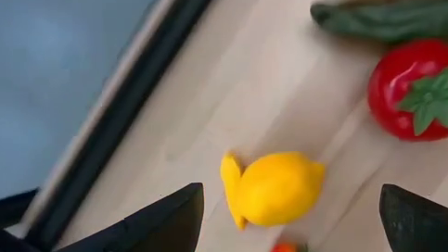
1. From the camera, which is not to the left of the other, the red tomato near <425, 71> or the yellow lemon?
the red tomato
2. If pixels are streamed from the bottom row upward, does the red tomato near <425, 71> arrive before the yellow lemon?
no
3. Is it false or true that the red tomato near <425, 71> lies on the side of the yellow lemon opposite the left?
true
